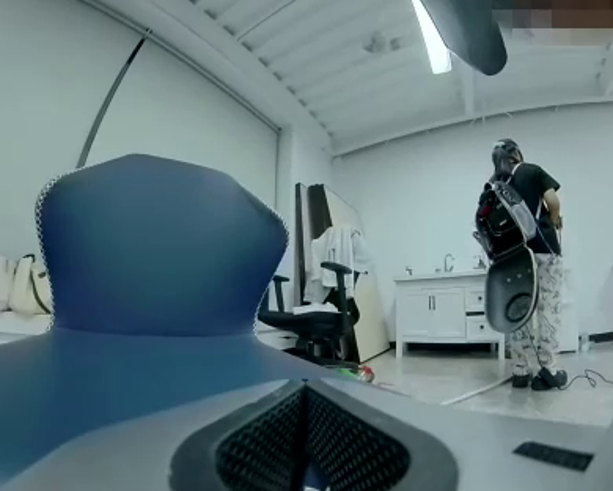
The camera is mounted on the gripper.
How far off is pixel x=439, y=282 from whoever took this picture, in m?
About 2.16 m.

Tell me how far into the scene pixel x=236, y=117 sits, measured from the camera. Use m.
About 2.33 m.

depth of pixel x=472, y=74
Use m.
About 1.95 m.

Quick one: pixel x=302, y=121 or pixel x=139, y=241, which is farther out from the camera?
Pixel x=302, y=121.

Pixel x=453, y=274 closer than 1 m to the lens?
Nope.

please estimate depth for pixel x=368, y=93
Use m.
About 2.68 m.

